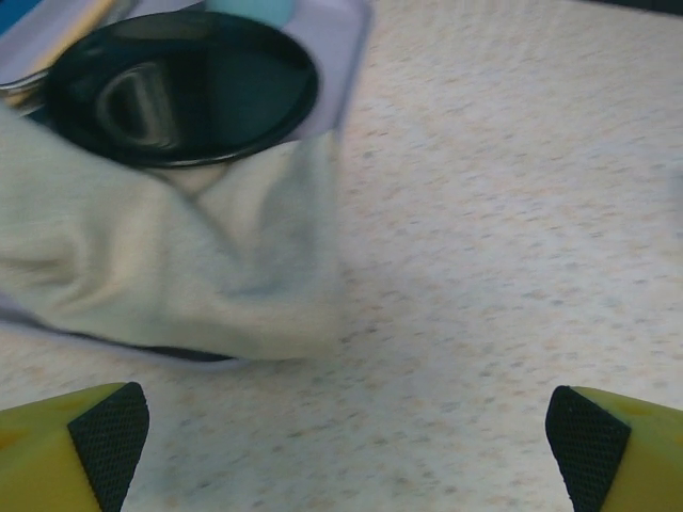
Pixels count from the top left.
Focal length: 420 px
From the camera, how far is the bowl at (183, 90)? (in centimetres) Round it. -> approximately 24 centimetres
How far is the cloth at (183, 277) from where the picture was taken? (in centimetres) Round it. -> approximately 16 centimetres
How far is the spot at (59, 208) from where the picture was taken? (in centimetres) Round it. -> approximately 16 centimetres
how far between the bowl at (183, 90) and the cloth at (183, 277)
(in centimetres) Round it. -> approximately 14 centimetres
